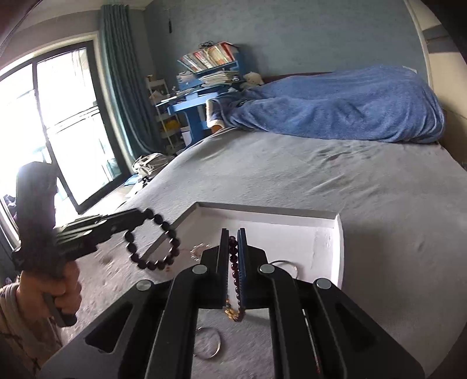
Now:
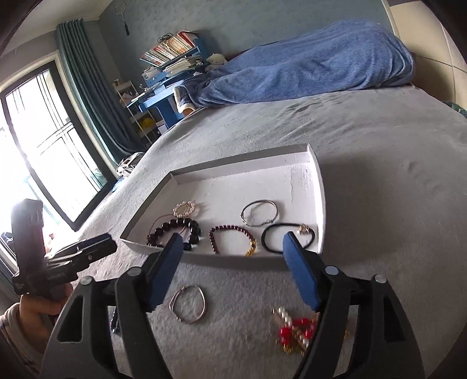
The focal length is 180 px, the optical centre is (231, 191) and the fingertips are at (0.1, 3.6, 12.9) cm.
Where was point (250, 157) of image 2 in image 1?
[280, 211]
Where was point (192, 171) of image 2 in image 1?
[220, 208]
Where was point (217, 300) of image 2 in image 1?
[231, 344]
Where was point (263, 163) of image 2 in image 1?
[291, 220]
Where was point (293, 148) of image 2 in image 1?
[322, 214]
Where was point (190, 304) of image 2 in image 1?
[205, 343]
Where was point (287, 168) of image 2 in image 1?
[313, 231]
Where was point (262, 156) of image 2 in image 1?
[292, 213]
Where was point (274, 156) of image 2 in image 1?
[303, 217]
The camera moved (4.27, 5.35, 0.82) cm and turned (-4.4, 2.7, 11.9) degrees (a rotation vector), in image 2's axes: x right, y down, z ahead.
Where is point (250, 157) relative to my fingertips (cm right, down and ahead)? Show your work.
Same point in image 1: (280, 211)
Lens distortion: small
Corrected for the turn = (280, 211) rotated by (4.4, -2.7, -11.9) degrees = (272, 188)
Parallax in y = 188 - 157 = 31 px
Pixels from centre = 188 - 191 = -3 px
Depth = (focal length * move down - pixels from centre * move ahead) / parallax = (180 * 5.35 - (-3) * 0.82) / 31 = (963 - (-2.46)) / 31 = 965.46 / 31 = 31.1 cm
Right of the camera = (x - centre x) * depth / focal length = (250 - 231) * 31.1 / 180 = 3.3 cm
Down from the camera = (y - centre y) * depth / focal length = (157 - 191) * 31.1 / 180 = -5.9 cm
Offset = (right, down, depth) - fingertips = (3.3, -5.9, 31.1) - (0.1, 3.6, 12.9) = (3.2, -9.5, 18.2) cm
Between the fingers? no
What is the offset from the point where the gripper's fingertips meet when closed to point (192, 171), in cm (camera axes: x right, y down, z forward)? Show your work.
Same point in image 1: (220, 208)
Lens distortion: small
Corrected for the turn = (220, 208) rotated by (4.4, -2.7, -11.9) degrees = (214, 197)
Parallax in y = 197 - 171 = 26 px
Pixels from centre = 197 - 191 = 6 px
Depth = (focal length * move down - pixels from centre * move ahead) / parallax = (180 * 5.35 - 6 * 0.82) / 26 = (963 - 4.92) / 26 = 958.08 / 26 = 36.8 cm
Right of the camera ~ -8.1 cm
Down from the camera ~ -4.2 cm
Offset = (right, down, depth) - fingertips = (-8.1, -4.2, 36.8) - (0.1, 3.6, 12.9) = (-8.2, -7.8, 23.9) cm
Between the fingers? no
